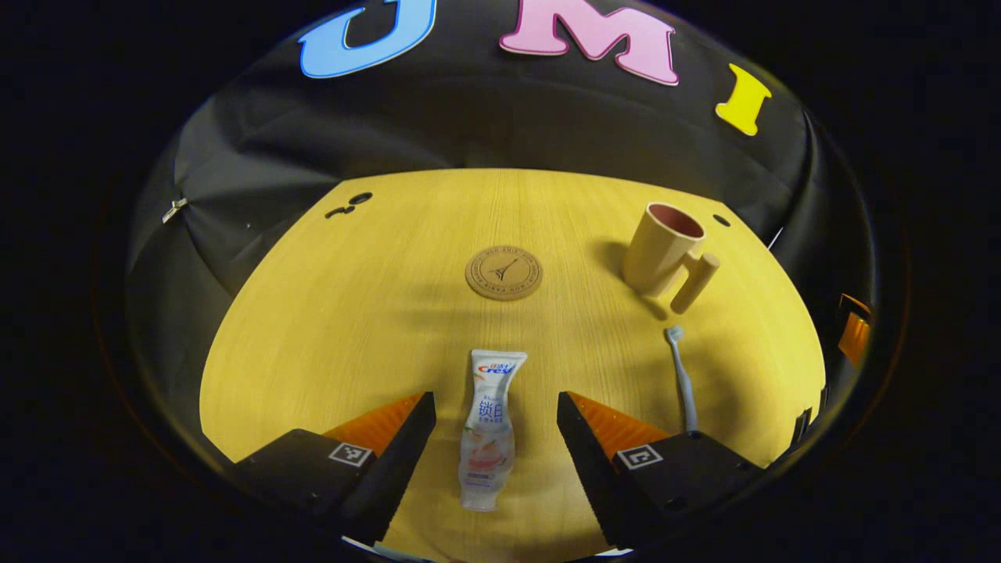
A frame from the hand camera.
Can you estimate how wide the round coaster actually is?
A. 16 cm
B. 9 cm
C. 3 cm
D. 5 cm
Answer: B.
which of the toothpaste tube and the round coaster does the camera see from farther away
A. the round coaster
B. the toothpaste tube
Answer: A.
